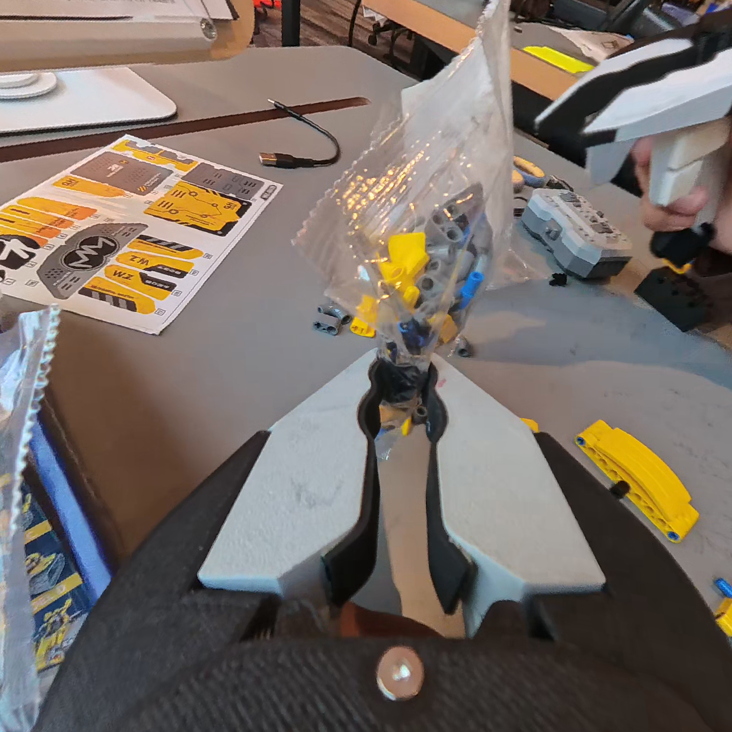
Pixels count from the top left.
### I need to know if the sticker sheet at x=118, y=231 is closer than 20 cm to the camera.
no

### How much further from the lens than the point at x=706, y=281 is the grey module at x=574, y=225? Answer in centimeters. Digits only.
6.0

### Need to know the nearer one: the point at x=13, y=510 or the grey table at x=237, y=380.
point at x=13, y=510

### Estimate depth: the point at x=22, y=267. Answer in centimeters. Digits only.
24.2

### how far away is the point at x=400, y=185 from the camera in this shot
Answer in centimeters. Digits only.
10.4

